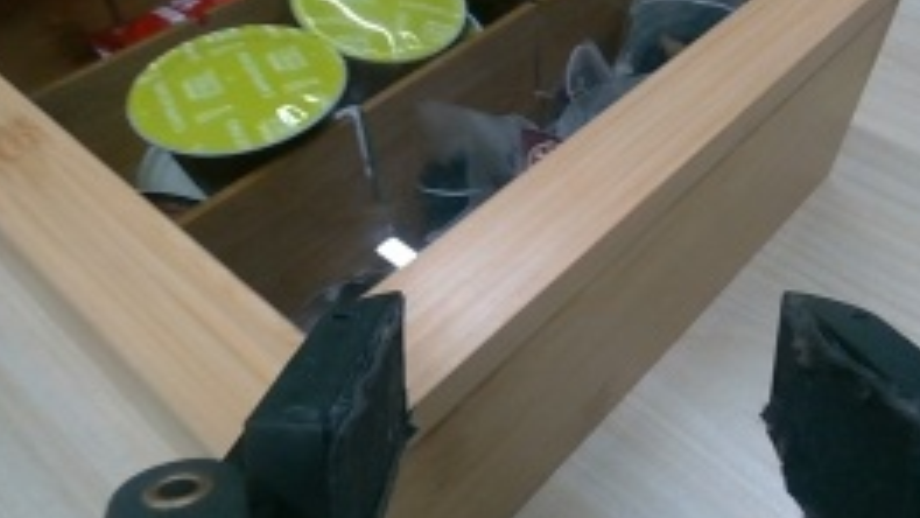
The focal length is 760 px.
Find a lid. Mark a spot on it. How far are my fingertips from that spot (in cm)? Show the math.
Where the fingertips would meet: at (583, 341), depth ~ 11.2 cm
Lid: at (243, 85), depth ~ 18.7 cm
Forward = object depth - fingertip depth = 18.7 - 11.2 = 7.5 cm
Right of the fingertips ~ -7.8 cm
Down from the fingertips ~ -5.8 cm
Straight-line distance = sqrt(forward**2 + right**2 + down**2) = sqrt(7.5**2 + (-7.8)**2 + (-5.8)**2) = 12.3 cm
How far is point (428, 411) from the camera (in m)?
0.131
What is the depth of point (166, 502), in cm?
6.5
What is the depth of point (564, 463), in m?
0.213
